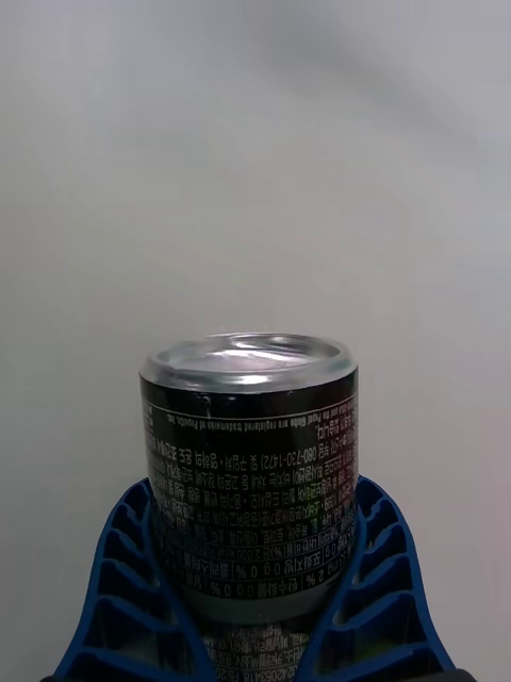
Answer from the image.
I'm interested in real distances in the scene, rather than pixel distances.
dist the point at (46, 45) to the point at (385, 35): 234 millimetres
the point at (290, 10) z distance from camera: 268 millimetres
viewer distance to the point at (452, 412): 228 millimetres
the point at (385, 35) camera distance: 299 millimetres
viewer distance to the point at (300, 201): 228 millimetres
